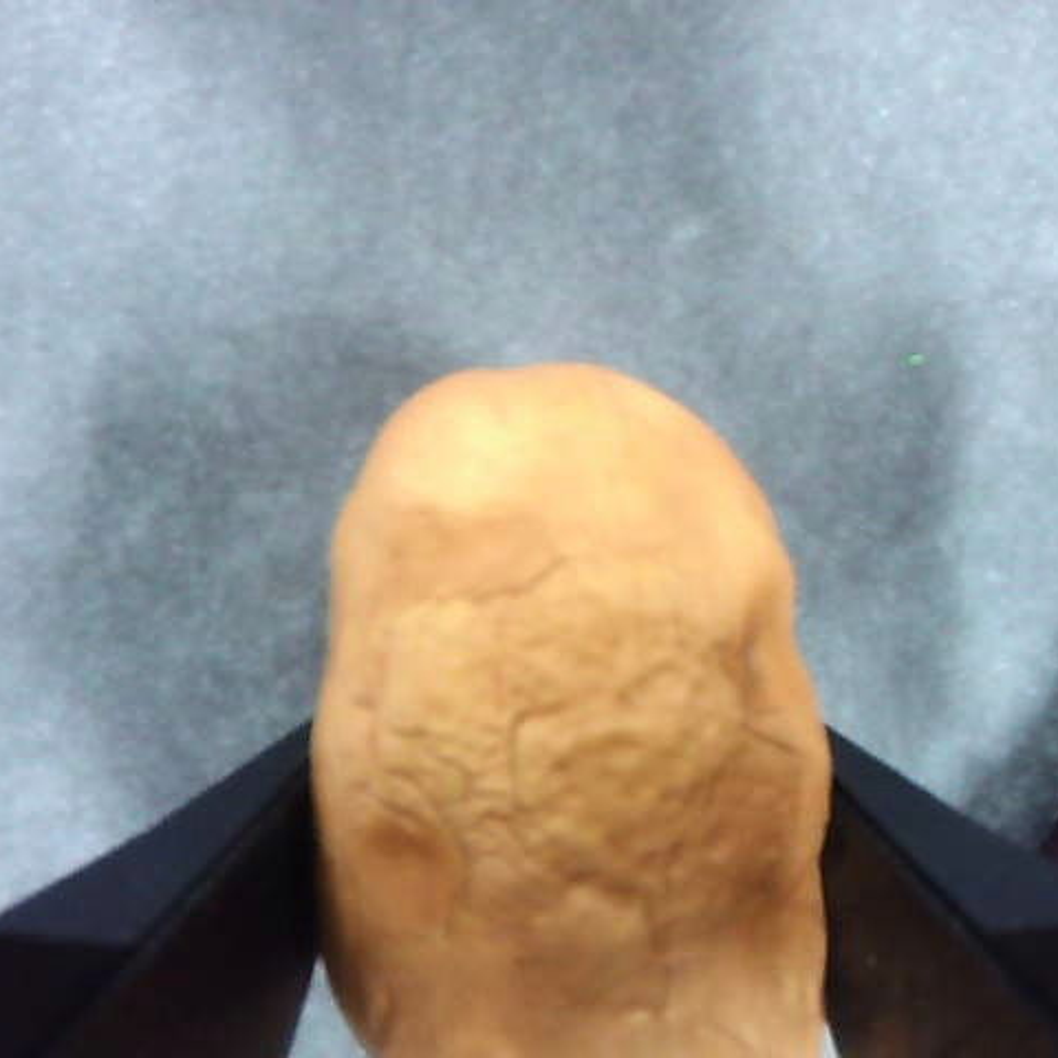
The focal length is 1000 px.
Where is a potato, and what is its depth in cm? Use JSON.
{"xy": [565, 730], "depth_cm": 8.4}
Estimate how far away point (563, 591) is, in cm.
8.6
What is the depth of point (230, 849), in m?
0.092
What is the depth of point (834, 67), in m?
0.152
